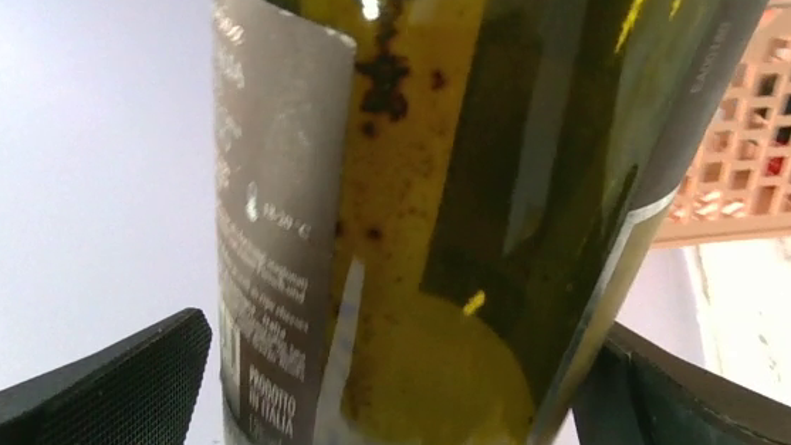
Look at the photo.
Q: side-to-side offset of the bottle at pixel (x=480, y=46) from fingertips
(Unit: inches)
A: About 0.5 inches right, I think.
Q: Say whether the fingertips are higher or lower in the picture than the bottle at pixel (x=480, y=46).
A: In the picture, the fingertips appear lower than the bottle at pixel (x=480, y=46).
